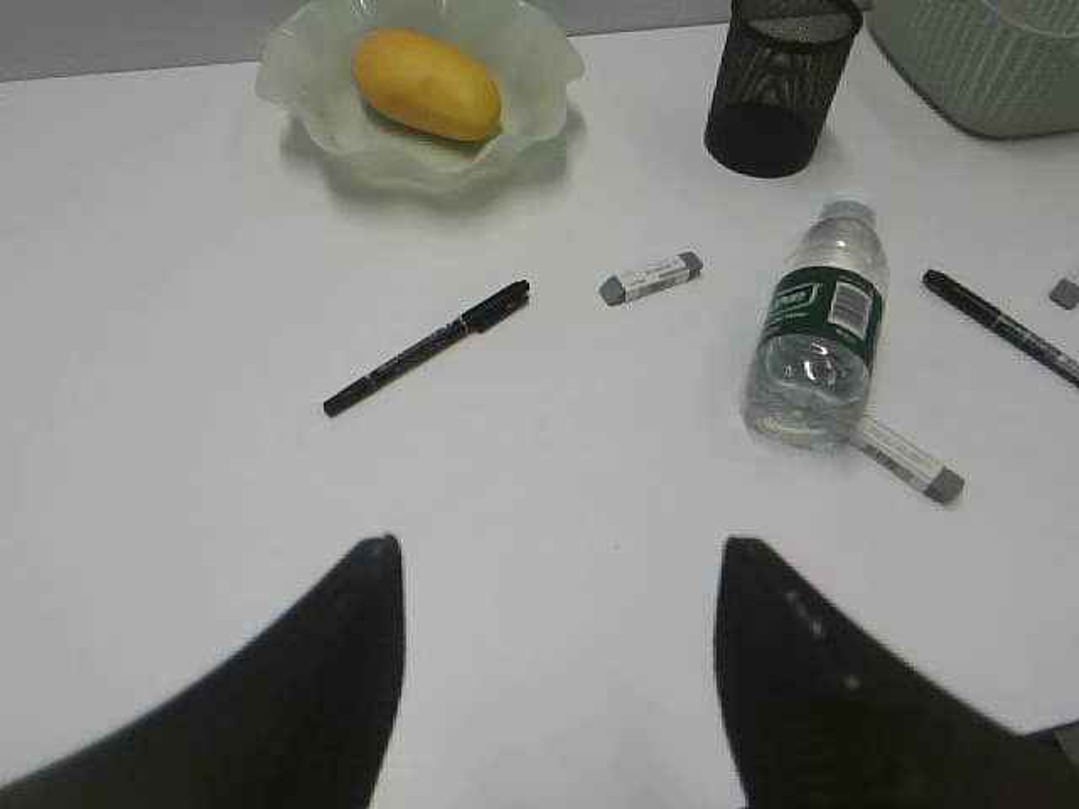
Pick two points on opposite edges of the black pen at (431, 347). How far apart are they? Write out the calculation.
True size ≈ 13.9 cm
Edges: (325, 413), (528, 288)
Apparent size = √((528 - 325)² + (413 - 288)²) = 238 px
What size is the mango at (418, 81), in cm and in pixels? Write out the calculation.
True size ≈ 10.7 cm
Edges: (355, 59), (500, 110)
Apparent size = √((500 - 355)² + (110 - 59)²) = 154 px
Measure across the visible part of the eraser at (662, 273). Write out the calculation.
True size ≈ 6.8 cm
Edges: (600, 295), (701, 261)
Apparent size = √((701 - 600)² + (295 - 261)²) = 107 px
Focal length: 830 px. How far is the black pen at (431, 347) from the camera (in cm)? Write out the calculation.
Depth = focal length × true size / apparent size = 830 × 13.9 / 238 = 48.5 cm
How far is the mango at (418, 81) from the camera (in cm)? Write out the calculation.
Depth = focal length × true size / apparent size = 830 × 10.7 / 154 = 57.7 cm
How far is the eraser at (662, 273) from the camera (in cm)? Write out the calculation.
Depth = focal length × true size / apparent size = 830 × 6.8 / 107 = 52.7 cm
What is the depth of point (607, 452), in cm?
43.5
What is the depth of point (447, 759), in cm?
33.8
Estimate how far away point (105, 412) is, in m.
0.44
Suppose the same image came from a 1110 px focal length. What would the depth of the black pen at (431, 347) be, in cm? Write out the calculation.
Depth = focal length × true size / apparent size = 1110 × 13.9 / 238 = 64.8 cm
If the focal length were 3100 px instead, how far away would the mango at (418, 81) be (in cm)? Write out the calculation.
Depth = focal length × true size / apparent size = 3100 × 10.7 / 154 = 215.4 cm
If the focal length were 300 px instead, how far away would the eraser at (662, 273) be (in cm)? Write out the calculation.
Depth = focal length × true size / apparent size = 300 × 6.8 / 107 = 19.1 cm
